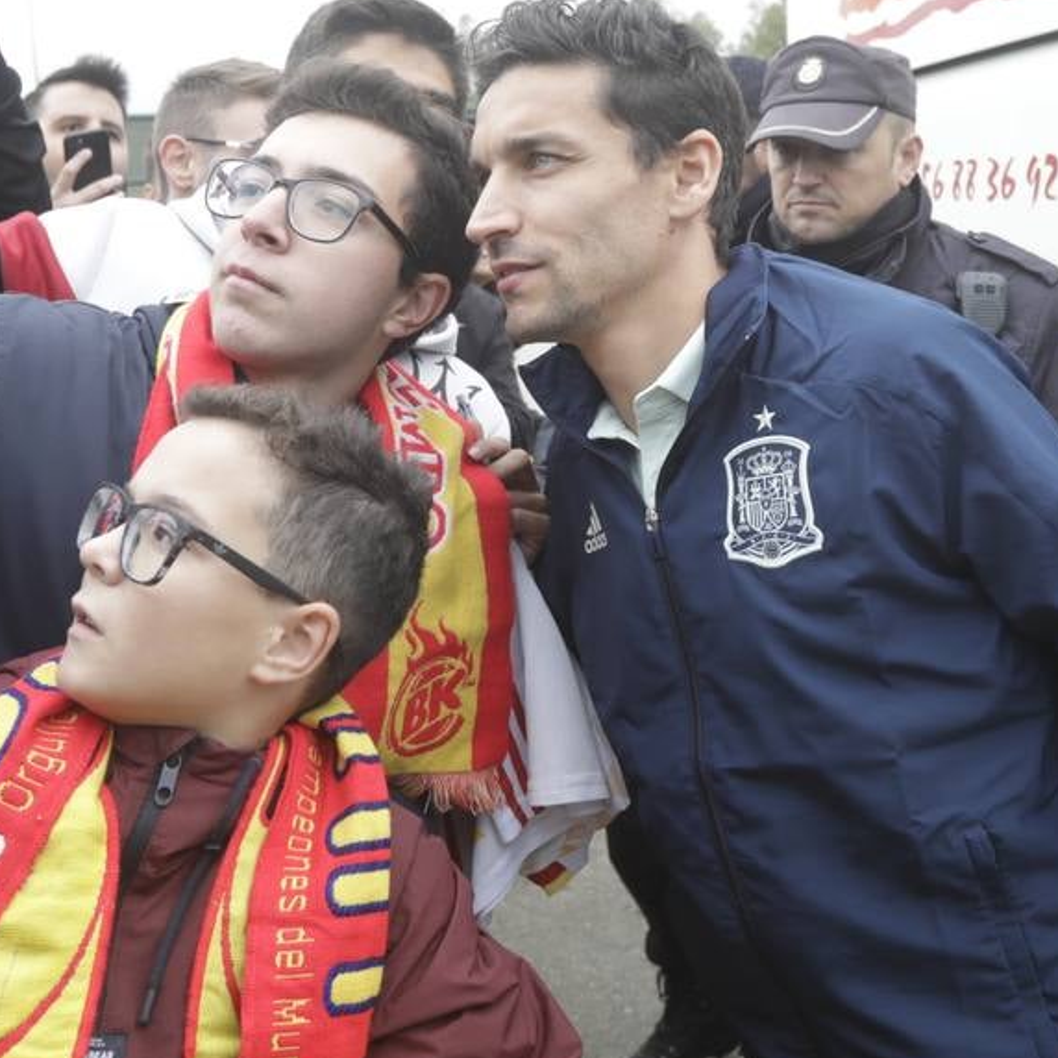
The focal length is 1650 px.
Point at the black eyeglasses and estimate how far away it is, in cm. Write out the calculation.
Position in the image: (165, 541)
Edge pixels: (82, 513), (307, 596)
Span in the image = sqrt((307 - 82)^2 + (596 - 513)^2) = 240 px
Physical span: about 15.3 cm
Depth = focal length * physical span / span in the image = 1650 * 15.3 / 240 = 105.2 cm
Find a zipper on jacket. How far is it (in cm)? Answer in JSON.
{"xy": [701, 762], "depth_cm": 119.9}
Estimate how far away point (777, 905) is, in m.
1.179
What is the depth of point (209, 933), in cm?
101.2
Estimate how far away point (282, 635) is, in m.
1.086
